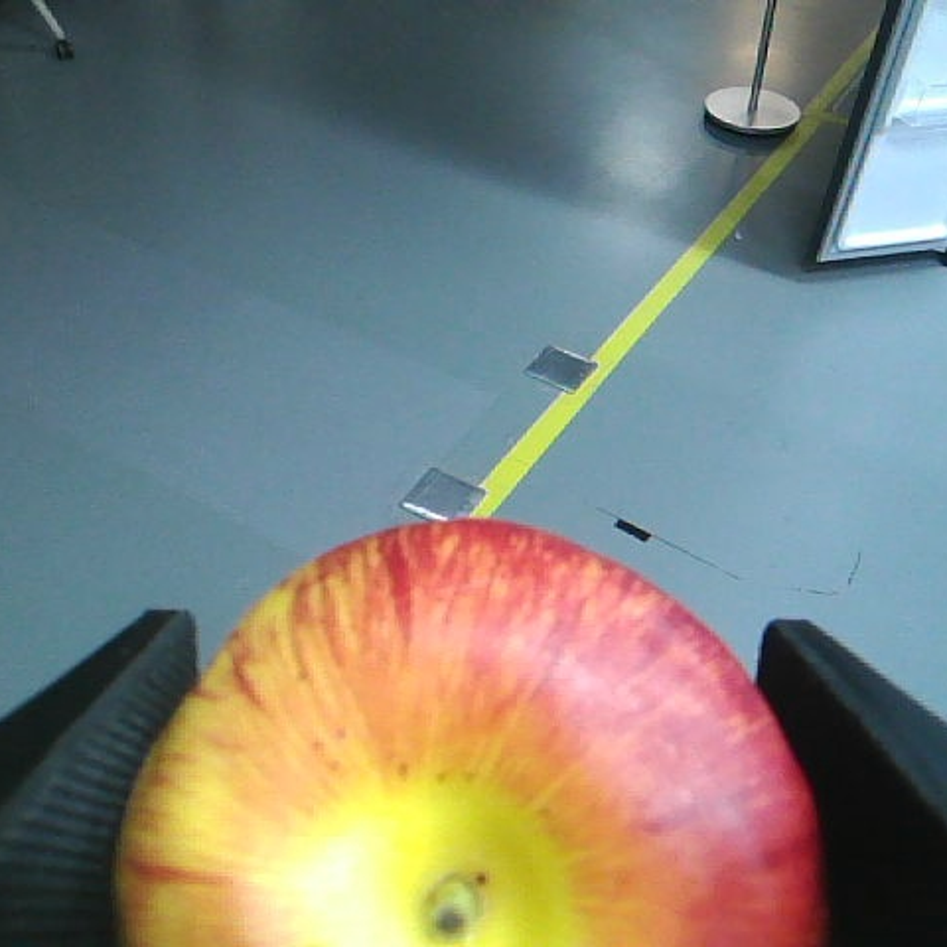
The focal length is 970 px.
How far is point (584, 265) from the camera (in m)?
2.27
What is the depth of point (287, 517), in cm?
166.9
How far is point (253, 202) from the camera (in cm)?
242.9
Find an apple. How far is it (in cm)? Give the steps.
Location: (476, 760)
Edges: (164, 732), (780, 732)
Size in the image = 780 − 164 = 616 px
Actual size ≈ 6.1 cm
Depth = focal length × actual size / size in the image = 970 × 6.1 / 616 = 9.6 cm
